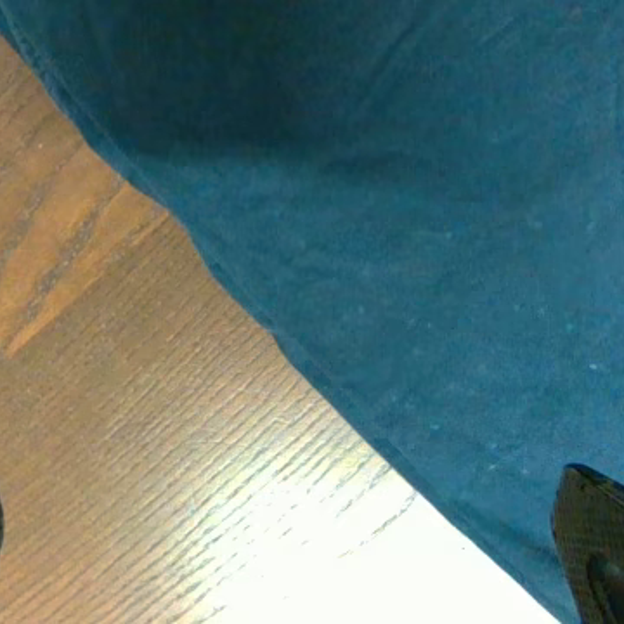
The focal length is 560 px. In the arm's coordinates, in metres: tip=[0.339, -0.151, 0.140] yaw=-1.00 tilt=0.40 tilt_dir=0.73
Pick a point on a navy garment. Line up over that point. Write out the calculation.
Navy garment: at (494, 189)
Going straight down, the gripper lands at: (297, 377)
Error right in the picture ~ 0.079 m
Error up in the picture ~ 0.078 m
Picture right, in the arm's axes = (cos(yaw), sin(yaw)) = (cos(-1.00), sin(-1.00)) = (0.540, -0.841)
Picture up, in the arm's axes = (-sin(yaw), cos(yaw)) = (0.841, 0.540)
Move = error right * picture right + error up * picture up = 0.079 * (0.540, -0.841) + 0.078 * (0.841, 0.540) = (0.108, -0.024) m
Goal = tip + move = (0.339, -0.151) + (0.108, -0.024) = (0.447, -0.175) m
Length of the move = sqrt(0.108**2 + (-0.024)**2) = 0.111 m
Lined up before the move (within 0.02 m)? 0.111 >= 0.02, so no
